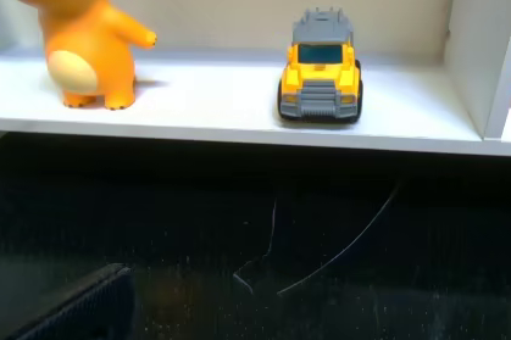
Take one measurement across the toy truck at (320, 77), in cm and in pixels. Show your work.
Actual size ≈ 8.6 cm
Edge pixels: (319, 120), (323, 11)
Size in pixels = √((323 − 319)² + (120 − 11)²) = 109 px
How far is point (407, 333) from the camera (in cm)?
25.4
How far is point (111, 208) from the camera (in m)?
0.37
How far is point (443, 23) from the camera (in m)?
0.41
